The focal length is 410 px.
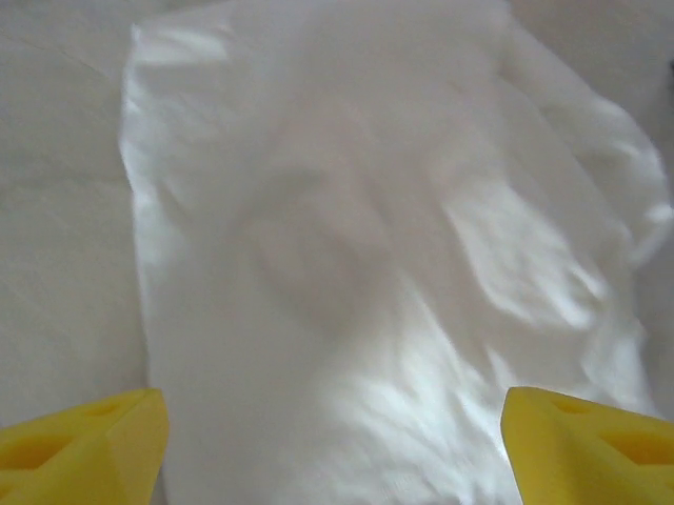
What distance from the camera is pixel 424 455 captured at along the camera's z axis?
0.236 meters

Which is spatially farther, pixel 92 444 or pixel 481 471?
pixel 481 471

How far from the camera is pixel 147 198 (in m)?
0.226

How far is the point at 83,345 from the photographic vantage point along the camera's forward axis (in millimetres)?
199

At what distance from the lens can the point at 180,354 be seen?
21.2cm

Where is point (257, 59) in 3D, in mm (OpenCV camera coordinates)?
(-49, -129, 272)

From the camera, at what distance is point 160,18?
0.838 feet

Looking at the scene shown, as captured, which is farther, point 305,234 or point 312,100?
point 312,100

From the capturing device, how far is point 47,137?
0.216m

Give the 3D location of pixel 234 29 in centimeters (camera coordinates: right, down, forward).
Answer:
(-6.4, -14.8, 27.2)

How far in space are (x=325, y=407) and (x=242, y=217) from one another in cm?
11.8

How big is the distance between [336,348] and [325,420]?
0.129ft

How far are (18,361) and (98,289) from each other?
4.5 centimetres

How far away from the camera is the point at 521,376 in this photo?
0.751 feet

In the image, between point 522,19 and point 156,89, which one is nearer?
point 156,89

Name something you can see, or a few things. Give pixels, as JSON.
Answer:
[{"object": "t-shirt", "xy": [358, 274]}]

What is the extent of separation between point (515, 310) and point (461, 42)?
9.28 inches

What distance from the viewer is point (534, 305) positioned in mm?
234
